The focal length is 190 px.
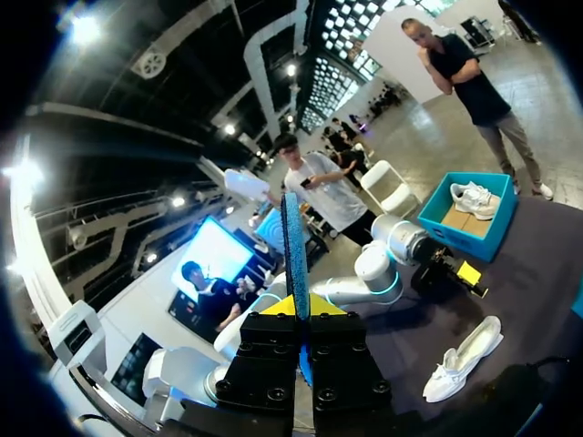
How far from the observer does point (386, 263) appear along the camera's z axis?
1.497ft

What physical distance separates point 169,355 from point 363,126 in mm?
7622

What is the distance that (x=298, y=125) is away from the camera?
671.8 cm

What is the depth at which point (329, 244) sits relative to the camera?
378.6 centimetres

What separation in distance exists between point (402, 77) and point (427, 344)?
260.40 inches

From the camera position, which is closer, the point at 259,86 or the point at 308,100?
the point at 259,86

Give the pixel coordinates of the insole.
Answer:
[293, 246]

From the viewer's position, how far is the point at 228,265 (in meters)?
2.005

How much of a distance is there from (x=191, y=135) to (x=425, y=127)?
18.940 feet

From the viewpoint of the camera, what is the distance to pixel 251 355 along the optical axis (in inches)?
2.71

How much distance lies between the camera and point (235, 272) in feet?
6.659

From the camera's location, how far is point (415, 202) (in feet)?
7.015

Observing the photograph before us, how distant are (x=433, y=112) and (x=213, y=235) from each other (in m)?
5.296

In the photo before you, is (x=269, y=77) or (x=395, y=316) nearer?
(x=395, y=316)

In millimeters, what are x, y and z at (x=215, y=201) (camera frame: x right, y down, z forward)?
(-3065, -764, 6085)

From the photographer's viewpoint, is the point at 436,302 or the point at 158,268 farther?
the point at 158,268

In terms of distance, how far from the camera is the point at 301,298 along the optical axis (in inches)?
3.69

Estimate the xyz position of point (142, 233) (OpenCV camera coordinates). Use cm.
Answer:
(-461.5, 27.7, 402.4)
